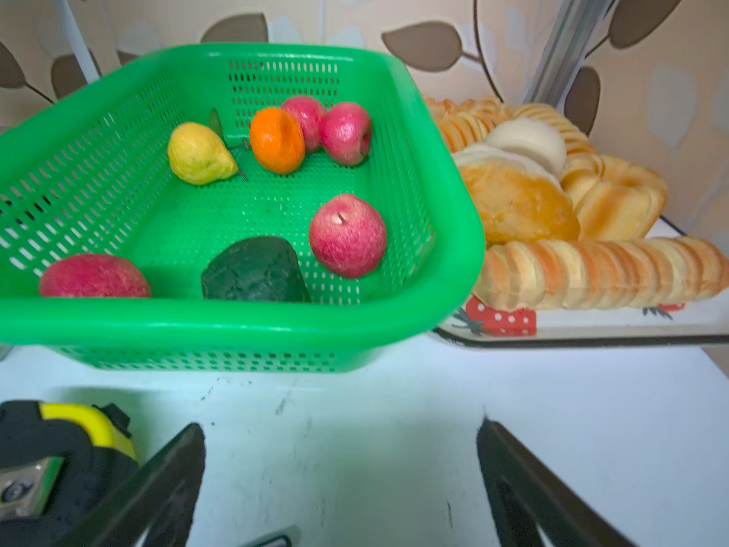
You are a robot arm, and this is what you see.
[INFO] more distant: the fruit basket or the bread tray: bread tray
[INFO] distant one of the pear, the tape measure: pear
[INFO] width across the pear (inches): 2.1
